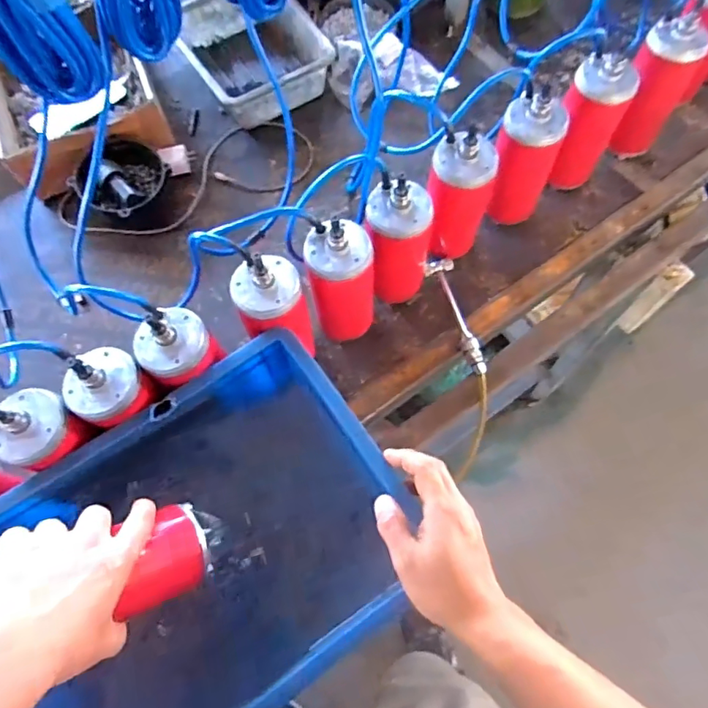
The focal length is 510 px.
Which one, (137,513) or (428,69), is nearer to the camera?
(137,513)

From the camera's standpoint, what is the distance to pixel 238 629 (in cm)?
52.9

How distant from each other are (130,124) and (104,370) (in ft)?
1.379

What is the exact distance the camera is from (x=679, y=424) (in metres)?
1.595

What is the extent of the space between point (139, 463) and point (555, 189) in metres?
0.667

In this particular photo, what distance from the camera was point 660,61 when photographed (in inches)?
26.29

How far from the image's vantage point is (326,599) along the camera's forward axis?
0.559 meters

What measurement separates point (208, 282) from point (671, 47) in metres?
0.681

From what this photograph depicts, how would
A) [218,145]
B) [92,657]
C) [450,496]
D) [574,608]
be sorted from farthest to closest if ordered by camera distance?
[574,608], [218,145], [450,496], [92,657]

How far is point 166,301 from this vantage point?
0.712m

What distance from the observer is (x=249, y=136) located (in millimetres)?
822

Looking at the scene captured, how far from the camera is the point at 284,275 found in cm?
52.9

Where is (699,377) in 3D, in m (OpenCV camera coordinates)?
(1.010, 0.069, 1.487)

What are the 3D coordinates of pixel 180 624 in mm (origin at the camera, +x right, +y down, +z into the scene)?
(-172, 269, 504)

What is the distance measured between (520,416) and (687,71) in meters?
0.922

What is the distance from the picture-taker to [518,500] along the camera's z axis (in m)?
1.426

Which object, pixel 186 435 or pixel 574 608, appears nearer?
pixel 186 435

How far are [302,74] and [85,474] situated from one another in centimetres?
63.2

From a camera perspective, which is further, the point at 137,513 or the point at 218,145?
the point at 218,145

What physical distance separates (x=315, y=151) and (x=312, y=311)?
29.6 centimetres

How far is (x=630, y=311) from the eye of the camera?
918mm

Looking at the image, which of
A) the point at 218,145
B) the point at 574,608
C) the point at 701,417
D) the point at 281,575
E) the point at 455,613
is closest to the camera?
the point at 455,613

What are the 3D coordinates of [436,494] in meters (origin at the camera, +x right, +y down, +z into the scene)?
(0.070, 0.119, 0.433)
